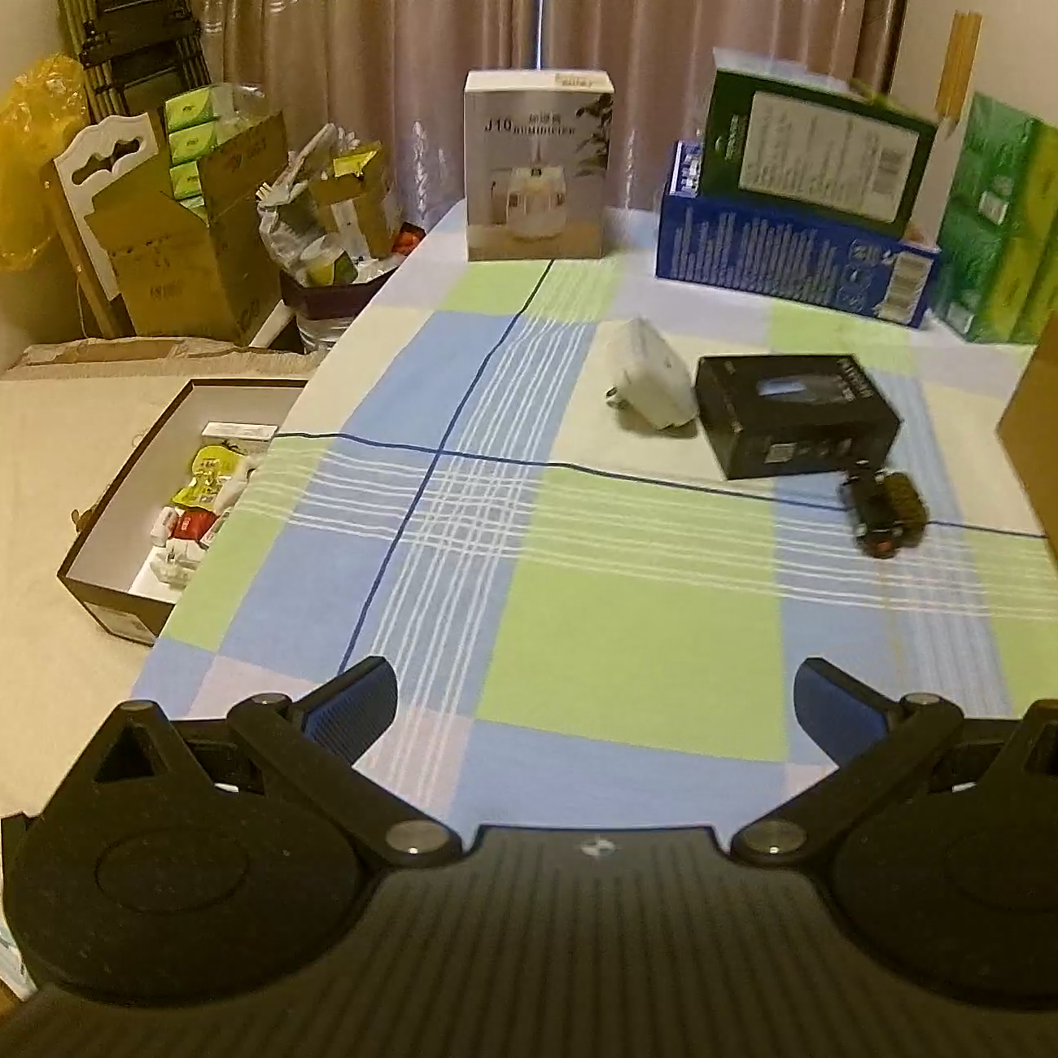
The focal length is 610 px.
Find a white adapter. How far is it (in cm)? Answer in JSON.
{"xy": [650, 375], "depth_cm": 37.0}
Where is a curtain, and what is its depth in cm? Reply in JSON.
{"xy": [386, 73], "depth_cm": 119.5}
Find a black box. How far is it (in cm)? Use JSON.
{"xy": [795, 413], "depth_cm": 36.4}
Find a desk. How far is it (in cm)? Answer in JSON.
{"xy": [630, 636], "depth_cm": 30.4}
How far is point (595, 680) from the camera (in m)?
0.286
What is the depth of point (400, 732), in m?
0.259
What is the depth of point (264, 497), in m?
0.347
